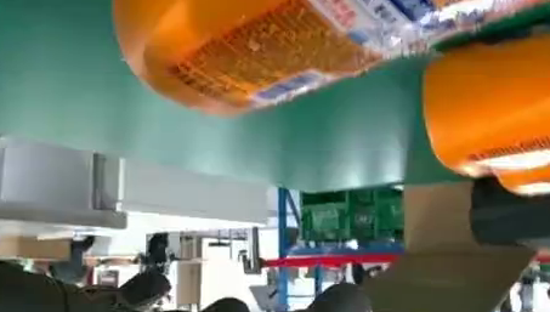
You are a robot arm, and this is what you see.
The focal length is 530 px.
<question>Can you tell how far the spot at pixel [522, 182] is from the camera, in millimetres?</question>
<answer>Close to 398 mm.</answer>
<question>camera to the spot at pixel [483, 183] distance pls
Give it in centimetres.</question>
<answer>It's 67.0 cm away.</answer>
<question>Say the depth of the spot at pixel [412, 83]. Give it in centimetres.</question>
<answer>Roughly 37.7 cm from the viewpoint.</answer>
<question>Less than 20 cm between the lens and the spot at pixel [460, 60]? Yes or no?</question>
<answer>No</answer>
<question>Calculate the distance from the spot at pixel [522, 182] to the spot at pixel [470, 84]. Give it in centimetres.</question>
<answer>Around 13.5 cm, point to point.</answer>
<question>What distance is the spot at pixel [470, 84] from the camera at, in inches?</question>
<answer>I'd say 11.8 in.</answer>
